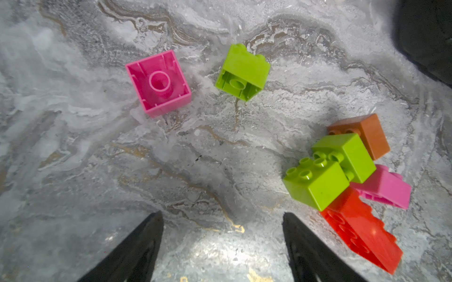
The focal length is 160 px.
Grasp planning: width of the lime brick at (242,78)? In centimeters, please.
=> Looks like 3.1 centimeters.
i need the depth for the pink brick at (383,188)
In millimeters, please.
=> Its depth is about 124 millimeters.
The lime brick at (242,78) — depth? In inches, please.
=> Its depth is about 4.2 inches.
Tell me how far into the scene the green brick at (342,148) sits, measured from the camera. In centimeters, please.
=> Approximately 11.9 centimeters.
